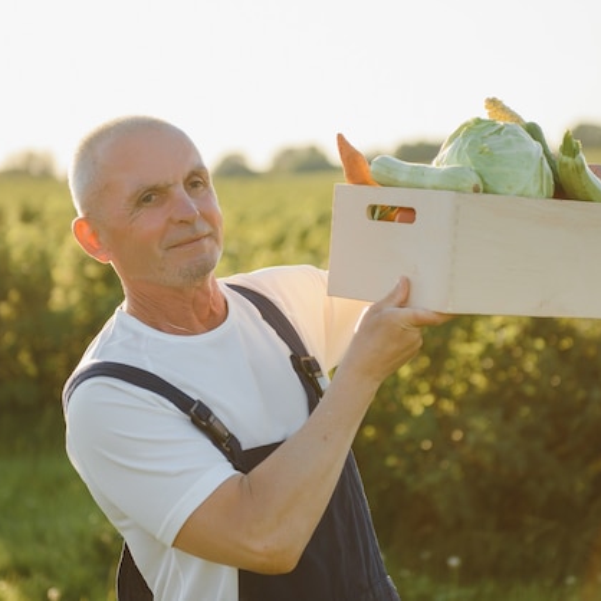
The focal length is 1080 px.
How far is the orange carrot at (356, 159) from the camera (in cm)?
294.5
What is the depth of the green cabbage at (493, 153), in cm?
265.6
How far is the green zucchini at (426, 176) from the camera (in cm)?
264.3
